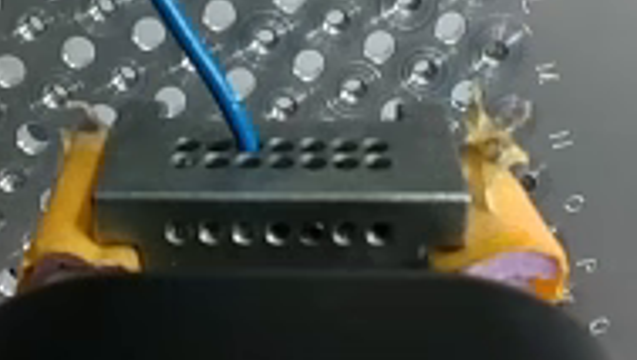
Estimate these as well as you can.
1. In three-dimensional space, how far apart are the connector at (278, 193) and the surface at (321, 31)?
~0.147 m.
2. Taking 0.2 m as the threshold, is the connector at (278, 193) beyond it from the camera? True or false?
False.
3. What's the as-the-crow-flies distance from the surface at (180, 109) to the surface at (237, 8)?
~0.033 m.
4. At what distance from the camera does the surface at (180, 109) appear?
~0.278 m.
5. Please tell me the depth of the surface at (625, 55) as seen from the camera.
~0.278 m.
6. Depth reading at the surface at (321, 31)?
~0.272 m.
